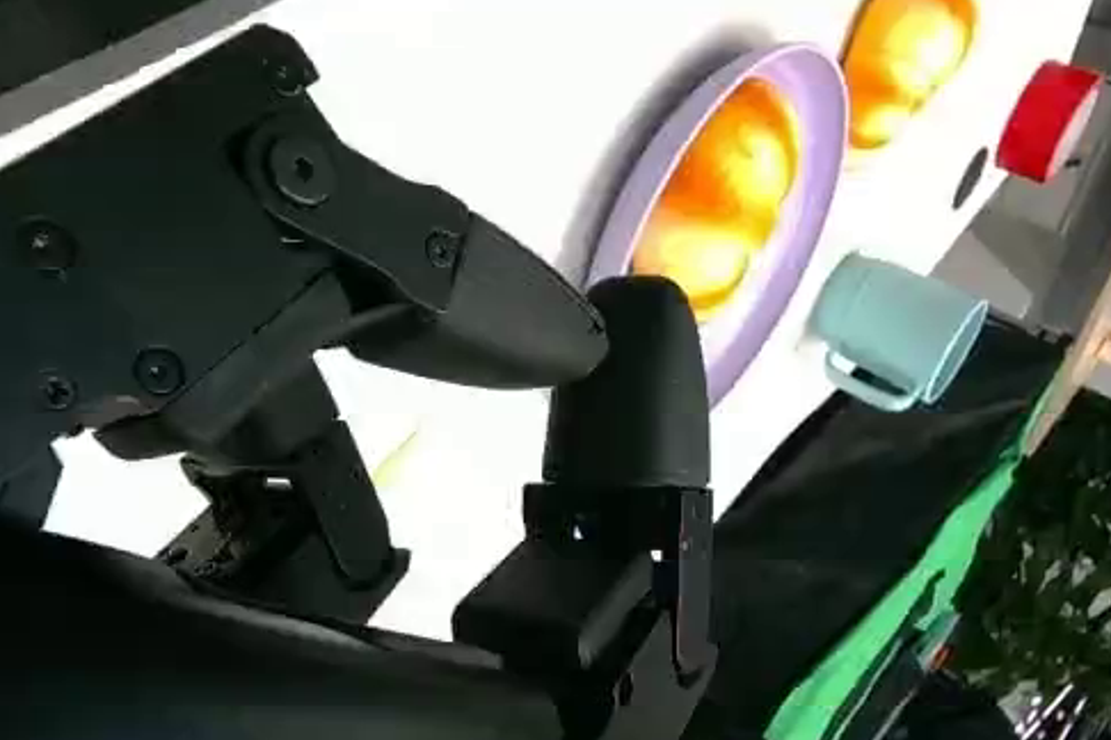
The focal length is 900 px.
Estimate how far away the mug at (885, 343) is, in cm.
59.8
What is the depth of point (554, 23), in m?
0.274
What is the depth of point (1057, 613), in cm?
415.6
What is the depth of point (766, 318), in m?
0.490
